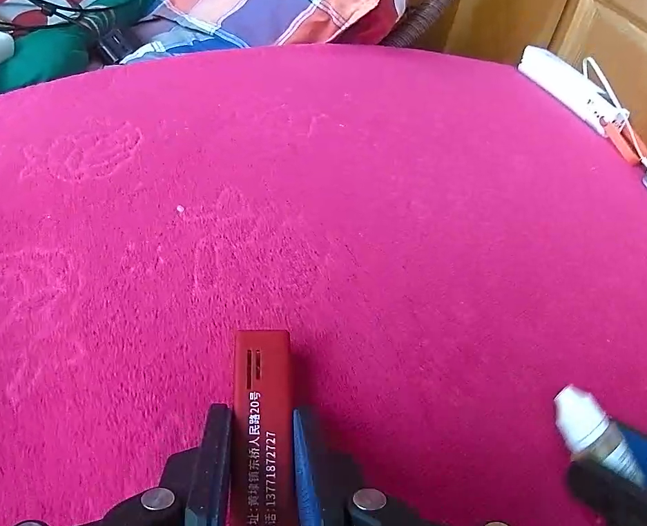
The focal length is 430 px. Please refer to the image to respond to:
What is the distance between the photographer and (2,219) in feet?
0.494

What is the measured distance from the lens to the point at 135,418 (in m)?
0.115

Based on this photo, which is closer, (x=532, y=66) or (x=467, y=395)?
(x=467, y=395)

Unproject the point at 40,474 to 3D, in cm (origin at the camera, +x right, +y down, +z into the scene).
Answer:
(-8.3, 6.1, 9.4)

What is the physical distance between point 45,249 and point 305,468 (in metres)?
0.135

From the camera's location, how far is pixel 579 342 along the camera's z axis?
185 millimetres

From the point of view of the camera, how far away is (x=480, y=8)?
54.3cm

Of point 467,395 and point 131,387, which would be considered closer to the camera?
point 131,387

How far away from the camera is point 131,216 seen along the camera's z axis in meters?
0.168

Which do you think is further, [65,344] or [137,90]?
[137,90]

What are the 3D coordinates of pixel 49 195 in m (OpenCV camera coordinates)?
(-0.124, -0.035, 0.166)

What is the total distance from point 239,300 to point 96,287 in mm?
55

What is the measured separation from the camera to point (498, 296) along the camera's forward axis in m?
0.189

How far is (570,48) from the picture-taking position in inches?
18.83

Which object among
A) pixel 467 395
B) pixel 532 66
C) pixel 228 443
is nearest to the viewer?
pixel 228 443

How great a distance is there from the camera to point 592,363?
0.178 m

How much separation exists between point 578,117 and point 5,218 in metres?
0.570

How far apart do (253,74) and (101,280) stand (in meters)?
0.198

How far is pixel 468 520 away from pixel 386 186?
16.2 centimetres

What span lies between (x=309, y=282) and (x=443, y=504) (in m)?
0.096

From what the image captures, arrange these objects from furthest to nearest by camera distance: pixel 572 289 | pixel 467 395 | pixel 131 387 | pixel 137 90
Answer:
pixel 137 90, pixel 572 289, pixel 467 395, pixel 131 387

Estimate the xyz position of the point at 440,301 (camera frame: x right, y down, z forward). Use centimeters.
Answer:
(5.1, 1.5, 17.8)

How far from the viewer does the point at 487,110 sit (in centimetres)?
33.7
